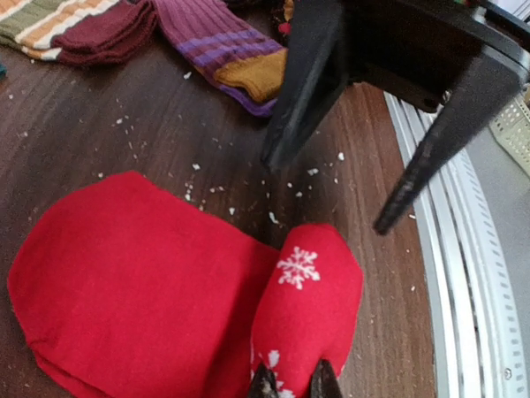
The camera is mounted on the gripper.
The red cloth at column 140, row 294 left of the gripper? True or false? true
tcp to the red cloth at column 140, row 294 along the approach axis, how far approximately 0.4 in
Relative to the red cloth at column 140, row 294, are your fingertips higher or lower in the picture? lower
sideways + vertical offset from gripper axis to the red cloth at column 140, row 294 left 2.1 in, up 1.0 in
